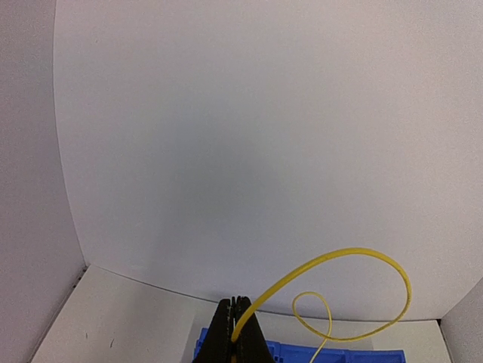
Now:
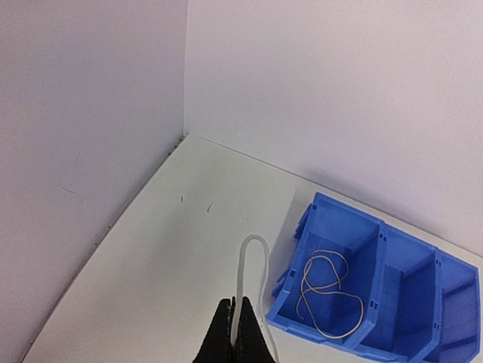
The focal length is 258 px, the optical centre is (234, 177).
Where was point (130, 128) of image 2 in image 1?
[25, 280]
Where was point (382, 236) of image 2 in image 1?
[277, 358]
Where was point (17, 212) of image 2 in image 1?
out of view
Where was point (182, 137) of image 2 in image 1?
[85, 267]
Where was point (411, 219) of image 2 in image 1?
[326, 315]
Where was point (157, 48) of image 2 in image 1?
[34, 203]
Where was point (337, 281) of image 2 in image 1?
out of view
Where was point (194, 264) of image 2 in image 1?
out of view
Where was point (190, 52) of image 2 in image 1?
[72, 195]
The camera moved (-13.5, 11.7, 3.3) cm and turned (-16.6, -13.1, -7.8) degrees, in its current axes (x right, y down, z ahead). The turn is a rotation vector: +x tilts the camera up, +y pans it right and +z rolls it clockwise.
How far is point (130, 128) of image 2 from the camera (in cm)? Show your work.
Match in image 1: (25, 280)
Lens distortion: too large to triangulate
Depth by eye ~ 44.4 cm
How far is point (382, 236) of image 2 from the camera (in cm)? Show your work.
Match in image 1: (277, 358)
Lens distortion: too large to triangulate
Depth by eye ~ 41.4 cm
